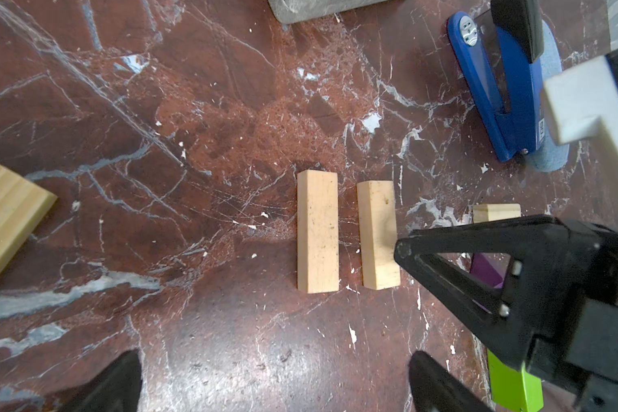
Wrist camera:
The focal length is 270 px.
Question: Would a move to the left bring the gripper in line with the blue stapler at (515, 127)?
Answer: No

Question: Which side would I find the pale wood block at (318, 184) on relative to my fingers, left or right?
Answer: Right

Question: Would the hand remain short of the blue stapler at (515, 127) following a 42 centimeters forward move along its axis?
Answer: No

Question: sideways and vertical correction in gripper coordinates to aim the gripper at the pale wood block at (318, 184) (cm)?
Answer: 2.9 centimeters right; 2.2 centimeters up

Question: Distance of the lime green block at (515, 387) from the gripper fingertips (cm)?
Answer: About 28.6 centimeters

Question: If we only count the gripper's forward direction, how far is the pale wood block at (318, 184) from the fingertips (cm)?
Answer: About 10.8 centimeters

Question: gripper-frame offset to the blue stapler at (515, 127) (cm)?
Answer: 24.6 centimeters right; 3.7 centimeters up; 22.1 centimeters forward

